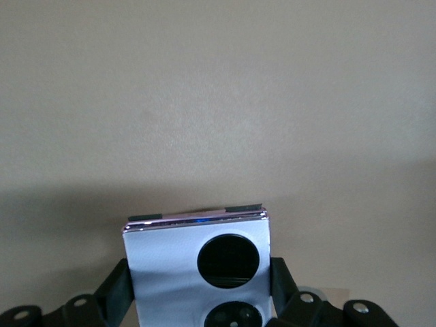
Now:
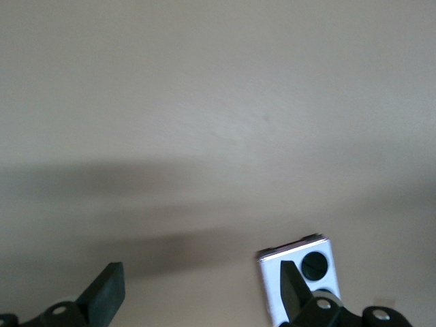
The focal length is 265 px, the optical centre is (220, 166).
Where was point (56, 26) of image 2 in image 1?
out of view
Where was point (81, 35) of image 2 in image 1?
out of view
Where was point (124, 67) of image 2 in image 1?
out of view
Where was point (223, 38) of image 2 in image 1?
out of view
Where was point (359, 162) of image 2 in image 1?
[275, 88]
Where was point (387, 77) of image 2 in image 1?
out of view
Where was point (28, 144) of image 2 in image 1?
out of view
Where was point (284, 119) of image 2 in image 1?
[151, 19]
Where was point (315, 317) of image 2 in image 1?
on the gripper
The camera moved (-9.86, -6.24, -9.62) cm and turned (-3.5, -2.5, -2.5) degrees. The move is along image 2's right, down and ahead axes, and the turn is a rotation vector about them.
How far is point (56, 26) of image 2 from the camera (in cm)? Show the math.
Match in image 1: out of view, so can't triangulate
Estimated depth ~ 22.3 cm
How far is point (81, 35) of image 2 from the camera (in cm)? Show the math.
Match in image 1: out of view, so can't triangulate
Estimated depth ~ 22.7 cm
